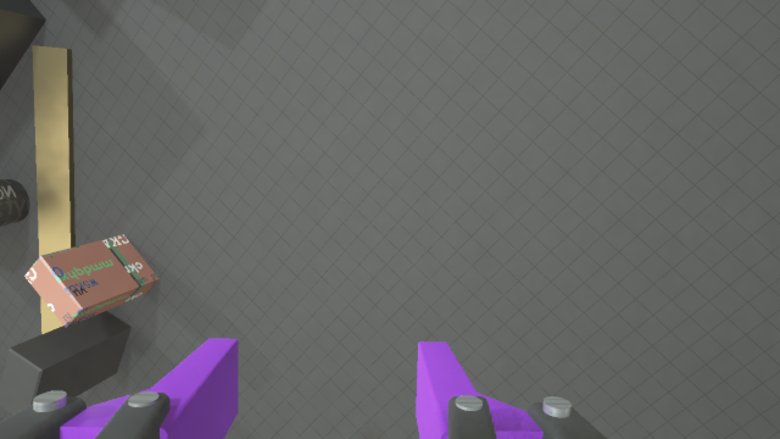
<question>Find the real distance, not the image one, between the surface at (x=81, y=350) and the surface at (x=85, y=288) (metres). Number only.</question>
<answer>0.041</answer>
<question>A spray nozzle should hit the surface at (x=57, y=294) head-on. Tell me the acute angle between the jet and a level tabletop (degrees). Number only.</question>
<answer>90</answer>
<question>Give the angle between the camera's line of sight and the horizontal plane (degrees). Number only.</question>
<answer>72</answer>
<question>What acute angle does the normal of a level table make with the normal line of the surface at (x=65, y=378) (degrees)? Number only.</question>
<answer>90</answer>
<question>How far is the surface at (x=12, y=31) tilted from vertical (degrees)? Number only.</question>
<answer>0</answer>
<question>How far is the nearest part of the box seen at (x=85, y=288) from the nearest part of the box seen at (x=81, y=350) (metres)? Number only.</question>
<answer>0.022</answer>
